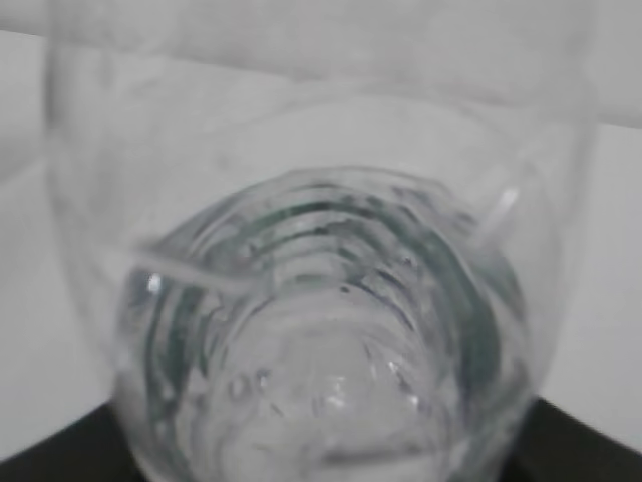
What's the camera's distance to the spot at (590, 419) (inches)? 8.6 in.
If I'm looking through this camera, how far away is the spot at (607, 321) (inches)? 10.3 in.
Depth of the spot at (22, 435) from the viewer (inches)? 8.5 in.
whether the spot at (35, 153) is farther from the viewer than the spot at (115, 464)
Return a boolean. True
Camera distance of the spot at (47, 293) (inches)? 11.0 in.
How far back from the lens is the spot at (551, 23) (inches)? 15.7 in.
